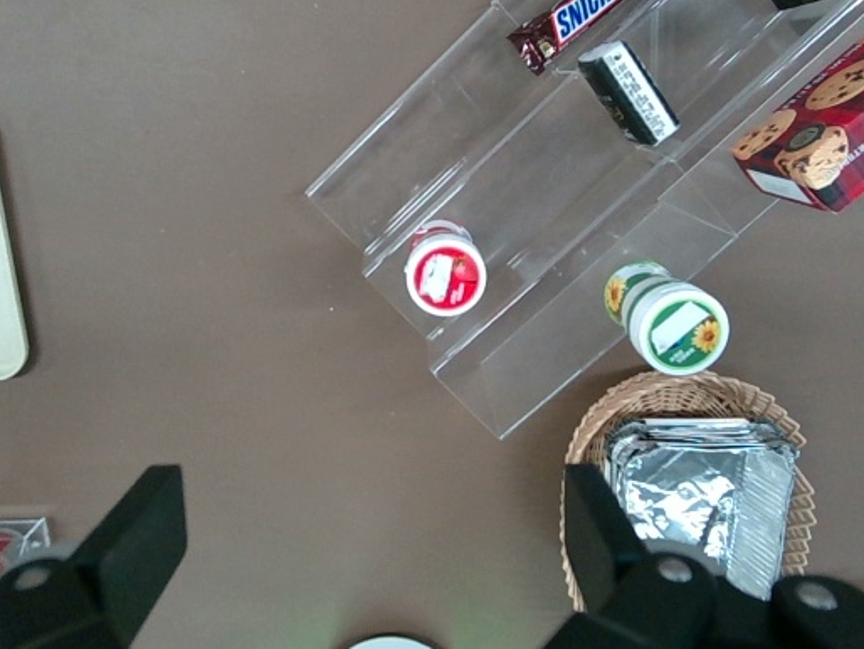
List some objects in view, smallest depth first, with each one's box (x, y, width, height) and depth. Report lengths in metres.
1. white green bottle: [605, 262, 125, 113], 0.373 m
2. white red bottle: [405, 220, 82, 98], 0.412 m
3. silver foil package: [605, 419, 193, 181], 0.589 m
4. wicker basket: [560, 372, 255, 238], 0.629 m

